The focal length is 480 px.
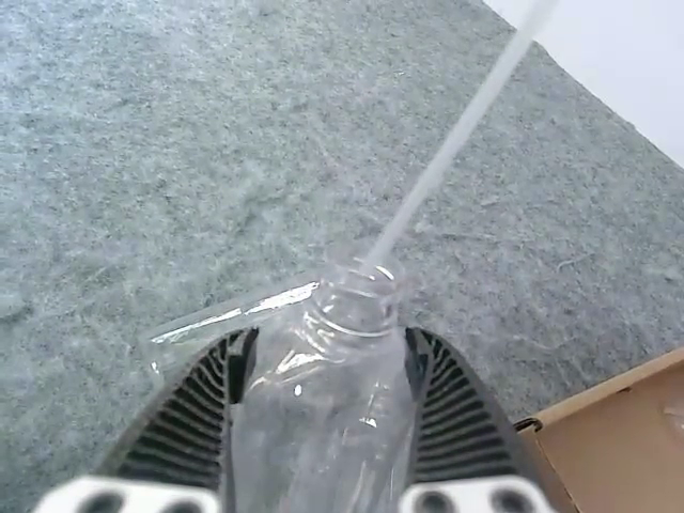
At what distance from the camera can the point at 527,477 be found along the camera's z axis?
3.11 inches

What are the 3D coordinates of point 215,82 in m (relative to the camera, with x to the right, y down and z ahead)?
(-0.077, -0.107, 0.305)

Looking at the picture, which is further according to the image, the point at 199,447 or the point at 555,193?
the point at 555,193

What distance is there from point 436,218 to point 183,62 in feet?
0.616

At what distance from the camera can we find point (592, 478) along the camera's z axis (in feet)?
0.722

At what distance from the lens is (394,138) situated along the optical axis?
30.9 centimetres

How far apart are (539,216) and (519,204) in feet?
0.044

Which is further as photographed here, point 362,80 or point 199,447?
point 362,80

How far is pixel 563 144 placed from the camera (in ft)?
1.136

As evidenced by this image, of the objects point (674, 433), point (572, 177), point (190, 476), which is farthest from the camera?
point (572, 177)

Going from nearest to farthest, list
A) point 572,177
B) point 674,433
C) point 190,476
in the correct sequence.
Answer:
point 190,476 → point 674,433 → point 572,177

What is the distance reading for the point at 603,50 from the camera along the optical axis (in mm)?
385

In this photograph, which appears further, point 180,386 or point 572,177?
point 572,177

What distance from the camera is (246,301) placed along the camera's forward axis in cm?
22.7

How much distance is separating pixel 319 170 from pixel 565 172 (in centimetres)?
17.2

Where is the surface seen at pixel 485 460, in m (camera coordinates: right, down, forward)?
(0.026, 0.036, 0.084)

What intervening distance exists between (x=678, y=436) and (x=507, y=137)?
20.5 centimetres

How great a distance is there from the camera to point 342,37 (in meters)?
0.356

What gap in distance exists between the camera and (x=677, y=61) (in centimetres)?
35.2

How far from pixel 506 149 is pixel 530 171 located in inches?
0.91

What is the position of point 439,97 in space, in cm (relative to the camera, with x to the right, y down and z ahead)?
(7.1, -10.9, 33.9)

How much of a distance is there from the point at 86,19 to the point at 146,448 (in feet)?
1.060

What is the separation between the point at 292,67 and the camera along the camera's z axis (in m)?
0.327
